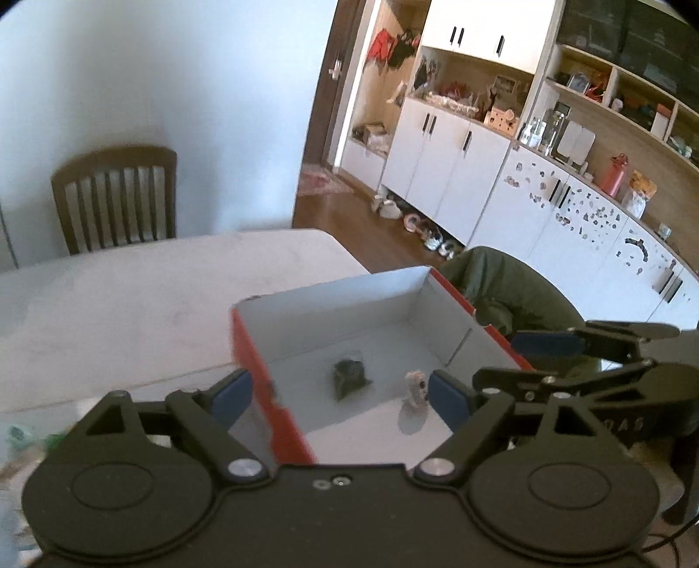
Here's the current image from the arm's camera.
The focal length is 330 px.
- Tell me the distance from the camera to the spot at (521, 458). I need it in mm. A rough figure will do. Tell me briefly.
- Roughly 58 millimeters.
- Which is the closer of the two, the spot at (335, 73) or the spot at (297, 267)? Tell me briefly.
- Closer: the spot at (297, 267)
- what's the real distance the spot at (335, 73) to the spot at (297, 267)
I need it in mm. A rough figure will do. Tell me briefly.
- 2792 millimeters
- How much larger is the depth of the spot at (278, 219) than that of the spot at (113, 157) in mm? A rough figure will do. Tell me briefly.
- That's about 678 millimeters.
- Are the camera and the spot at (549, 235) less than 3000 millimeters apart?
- yes
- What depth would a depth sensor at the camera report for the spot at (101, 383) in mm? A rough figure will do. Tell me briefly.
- Maybe 302 millimeters.
